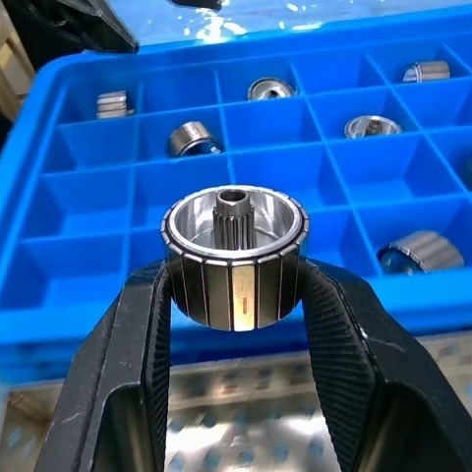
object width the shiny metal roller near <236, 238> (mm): 30
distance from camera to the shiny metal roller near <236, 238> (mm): 96
